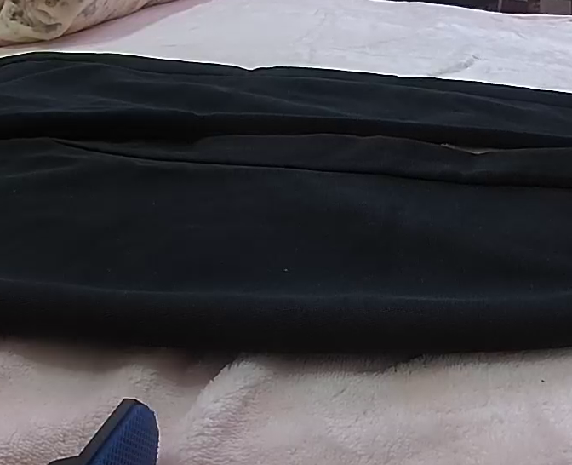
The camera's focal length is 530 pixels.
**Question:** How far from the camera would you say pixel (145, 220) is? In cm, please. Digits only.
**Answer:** 24

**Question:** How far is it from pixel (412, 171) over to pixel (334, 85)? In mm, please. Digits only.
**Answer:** 169

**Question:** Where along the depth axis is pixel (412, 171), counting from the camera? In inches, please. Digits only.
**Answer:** 11

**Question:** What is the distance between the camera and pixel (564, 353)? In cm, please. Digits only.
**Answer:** 15

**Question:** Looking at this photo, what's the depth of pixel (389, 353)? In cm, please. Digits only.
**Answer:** 16

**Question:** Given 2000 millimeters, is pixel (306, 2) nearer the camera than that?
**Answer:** yep

